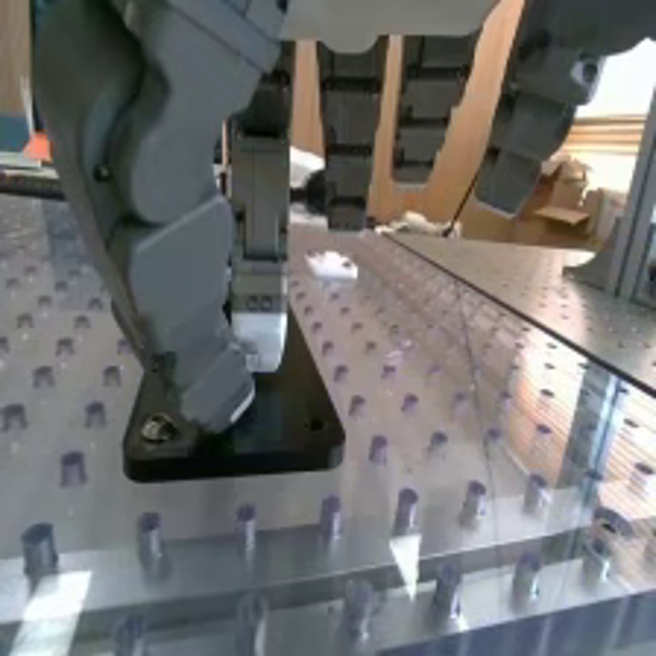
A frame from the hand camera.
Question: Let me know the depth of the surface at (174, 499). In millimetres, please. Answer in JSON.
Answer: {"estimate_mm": 112}

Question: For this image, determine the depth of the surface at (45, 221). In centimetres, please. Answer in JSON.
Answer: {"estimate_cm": 38}

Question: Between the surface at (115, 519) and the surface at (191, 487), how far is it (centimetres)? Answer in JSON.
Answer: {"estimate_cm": 2}

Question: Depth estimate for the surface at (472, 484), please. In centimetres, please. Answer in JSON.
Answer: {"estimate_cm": 13}

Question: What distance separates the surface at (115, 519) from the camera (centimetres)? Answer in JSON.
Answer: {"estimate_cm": 10}

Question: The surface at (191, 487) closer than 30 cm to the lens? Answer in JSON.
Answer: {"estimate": true}

